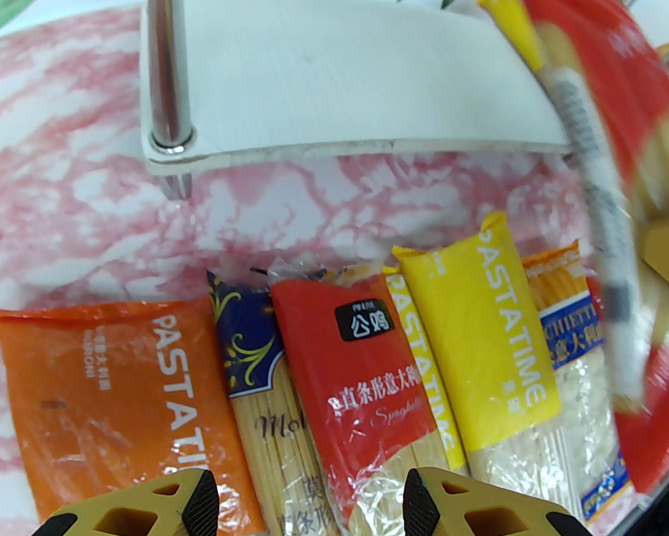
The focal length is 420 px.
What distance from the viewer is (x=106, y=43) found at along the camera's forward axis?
1.103ft

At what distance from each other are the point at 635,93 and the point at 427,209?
223mm

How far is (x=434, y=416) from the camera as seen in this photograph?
0.237m

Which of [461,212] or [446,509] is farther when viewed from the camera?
[461,212]

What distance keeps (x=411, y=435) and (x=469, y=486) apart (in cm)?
14.5

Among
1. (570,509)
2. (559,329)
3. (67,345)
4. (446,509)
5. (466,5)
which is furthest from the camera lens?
(466,5)

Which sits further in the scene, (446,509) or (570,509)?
(570,509)

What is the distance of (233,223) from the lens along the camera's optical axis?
0.301 m

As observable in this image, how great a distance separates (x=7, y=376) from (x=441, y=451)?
0.259 meters

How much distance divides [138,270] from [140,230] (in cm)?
3.1

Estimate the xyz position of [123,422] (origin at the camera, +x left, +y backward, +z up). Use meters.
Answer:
(0.109, -0.186, -0.080)

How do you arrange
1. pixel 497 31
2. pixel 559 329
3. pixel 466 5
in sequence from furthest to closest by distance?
pixel 466 5, pixel 497 31, pixel 559 329

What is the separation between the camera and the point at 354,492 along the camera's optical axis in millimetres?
195

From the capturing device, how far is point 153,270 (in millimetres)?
271

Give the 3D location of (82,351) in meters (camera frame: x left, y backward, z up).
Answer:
(0.136, -0.193, -0.045)

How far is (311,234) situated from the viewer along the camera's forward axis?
31.5 cm

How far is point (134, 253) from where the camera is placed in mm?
271

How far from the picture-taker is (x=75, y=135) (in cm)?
29.0

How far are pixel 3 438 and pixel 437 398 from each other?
302mm

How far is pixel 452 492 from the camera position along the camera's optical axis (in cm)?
7.6

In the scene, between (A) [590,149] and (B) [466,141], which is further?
(B) [466,141]

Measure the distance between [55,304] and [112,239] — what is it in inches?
2.51

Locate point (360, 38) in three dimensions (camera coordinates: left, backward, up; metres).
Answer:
(-0.025, -0.328, 0.202)
